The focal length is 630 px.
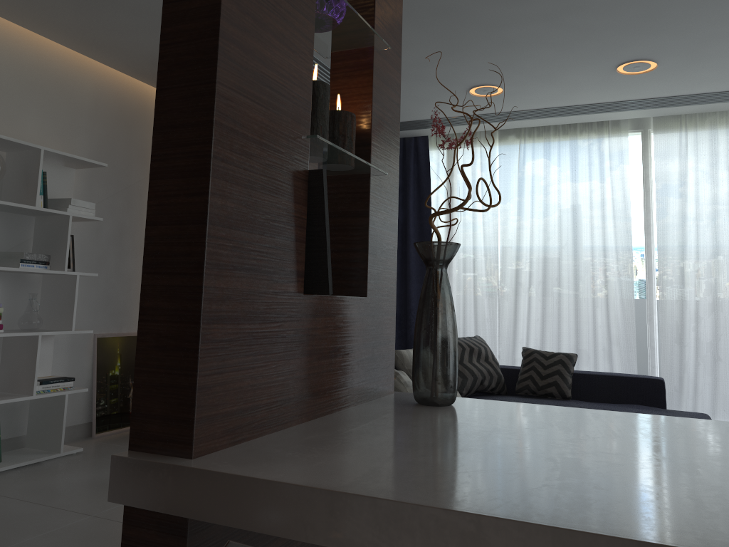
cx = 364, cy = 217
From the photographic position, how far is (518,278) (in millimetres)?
5489

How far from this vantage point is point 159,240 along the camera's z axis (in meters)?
0.88

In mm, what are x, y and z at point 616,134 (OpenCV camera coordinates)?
(2151, -704, 5375)

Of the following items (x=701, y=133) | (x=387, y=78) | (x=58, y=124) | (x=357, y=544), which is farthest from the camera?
(x=701, y=133)

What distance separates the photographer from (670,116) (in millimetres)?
5178

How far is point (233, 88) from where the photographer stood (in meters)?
0.92

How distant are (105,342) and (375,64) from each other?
3.76m

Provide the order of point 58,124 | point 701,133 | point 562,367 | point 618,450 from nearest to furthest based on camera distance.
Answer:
point 618,450 → point 58,124 → point 562,367 → point 701,133

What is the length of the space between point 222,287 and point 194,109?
0.25 meters

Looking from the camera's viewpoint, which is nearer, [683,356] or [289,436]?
[289,436]

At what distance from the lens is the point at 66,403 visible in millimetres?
3782

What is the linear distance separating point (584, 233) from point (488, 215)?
33.1 inches

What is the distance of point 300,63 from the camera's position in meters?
1.10

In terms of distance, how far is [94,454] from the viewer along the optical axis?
12.7 feet

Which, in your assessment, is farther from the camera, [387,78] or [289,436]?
[387,78]

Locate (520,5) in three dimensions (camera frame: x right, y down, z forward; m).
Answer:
(0.82, -1.12, 3.33)

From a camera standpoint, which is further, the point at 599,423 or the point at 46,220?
the point at 46,220

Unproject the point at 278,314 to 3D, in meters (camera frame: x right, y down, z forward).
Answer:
(-0.14, 0.16, 1.01)

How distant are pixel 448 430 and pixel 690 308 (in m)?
4.61

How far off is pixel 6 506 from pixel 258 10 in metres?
2.89

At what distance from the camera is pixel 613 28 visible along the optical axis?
11.7ft

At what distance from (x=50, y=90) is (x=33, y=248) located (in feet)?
3.41

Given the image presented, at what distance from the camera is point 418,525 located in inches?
25.7
